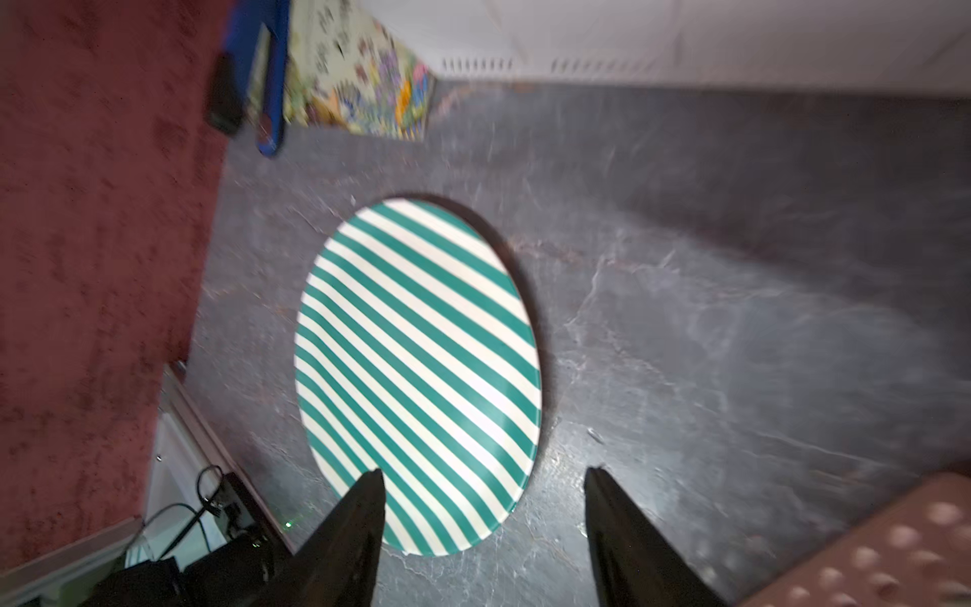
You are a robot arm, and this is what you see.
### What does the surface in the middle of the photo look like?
It is a dark grey surface with a marbled, veined pattern.

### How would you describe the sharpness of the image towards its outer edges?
Somewhat blurred

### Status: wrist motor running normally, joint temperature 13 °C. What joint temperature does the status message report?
The reported joint temperature is 13 °C.

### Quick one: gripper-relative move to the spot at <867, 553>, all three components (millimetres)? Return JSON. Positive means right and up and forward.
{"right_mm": 155, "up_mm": -58, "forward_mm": 18}

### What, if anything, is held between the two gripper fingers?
Nothing

